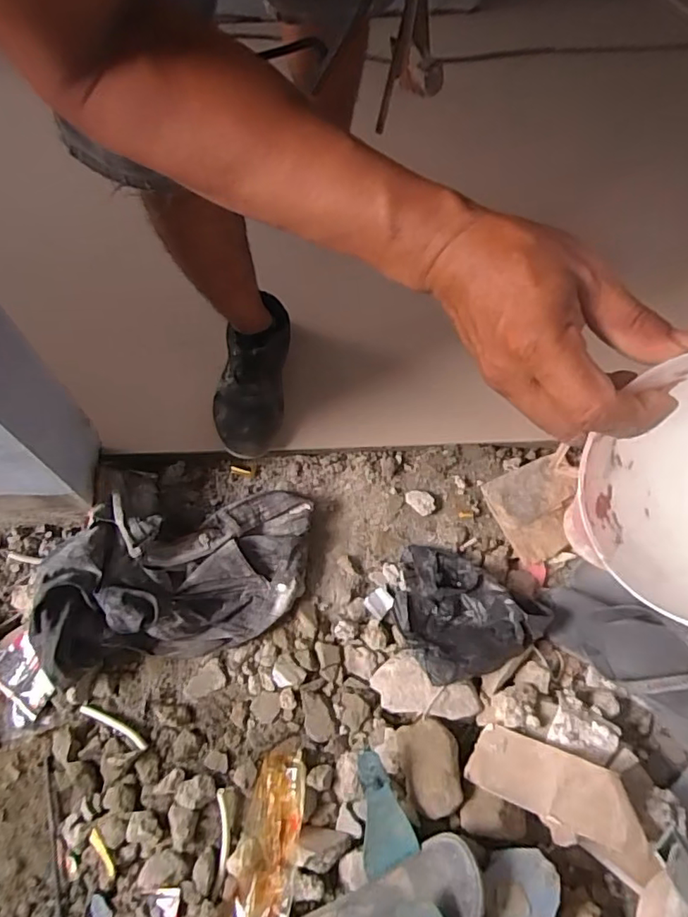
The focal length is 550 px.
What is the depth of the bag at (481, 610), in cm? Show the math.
Endpoints: (405, 548), (541, 637)
Actual size ≈ 22.6 cm
Size in pixels = √((541 - 405)² + (637 - 548)²) = 163 px
Distance = focal length × actual size / size in pixels = 550 × 22.6 / 163 = 76.3 cm
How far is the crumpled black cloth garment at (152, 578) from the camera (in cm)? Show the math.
Endpoints: (28, 609), (306, 539)
Actual size ≈ 39.0 cm
Size in pixels = √((306 - 28)² + (609 - 539)²) = 287 px
Distance = focal length × actual size / size in pixels = 550 × 39.0 / 287 = 74.7 cm
